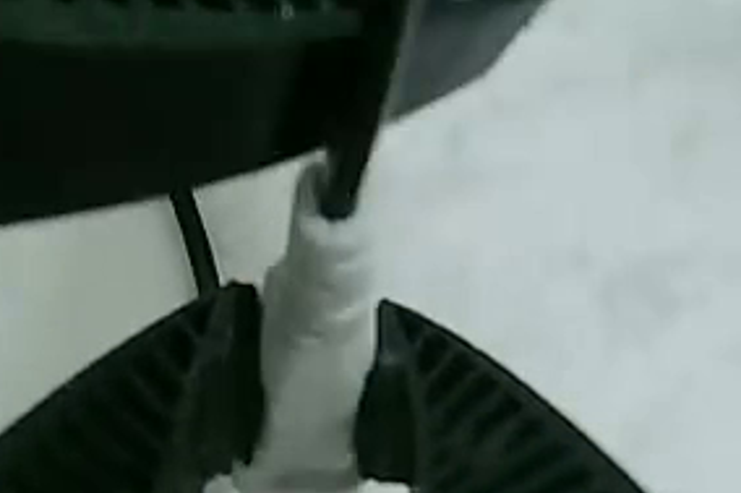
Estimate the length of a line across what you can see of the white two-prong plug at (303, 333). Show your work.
Real size ≈ 1.2 cm
Edge pixels: (262, 327), (373, 343)
Size in pixels = √((373 - 262)² + (343 - 327)²) = 112 px
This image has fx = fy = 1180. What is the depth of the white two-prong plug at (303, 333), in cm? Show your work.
Distance = focal length · real size / size in pixels = 1180 · 1.2 / 112 = 12.6 cm
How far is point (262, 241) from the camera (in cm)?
24.5
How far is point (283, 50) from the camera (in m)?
0.086
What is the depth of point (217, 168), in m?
0.090
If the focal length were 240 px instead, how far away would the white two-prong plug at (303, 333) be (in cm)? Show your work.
Distance = focal length · real size / size in pixels = 240 · 1.2 / 112 = 2.6 cm
